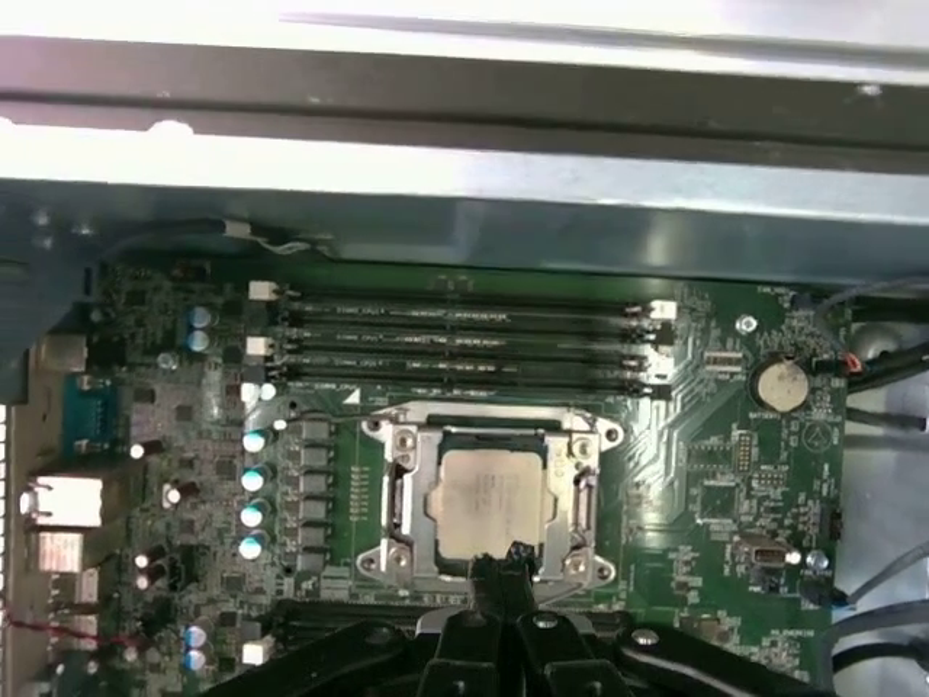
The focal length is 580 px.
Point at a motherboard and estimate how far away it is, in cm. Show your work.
Position in the image: (305, 434)
Edges: (33, 481), (841, 458)
Size in pixels = √((841 − 33)² + (481 − 458)²) = 808 px
True size ≈ 30.7 cm
Distance from the camera = focal length × true size / size in pixels = 580 × 30.7 / 808 = 22.0 cm
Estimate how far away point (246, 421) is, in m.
0.227
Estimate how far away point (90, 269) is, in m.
0.185
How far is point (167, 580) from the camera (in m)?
0.219
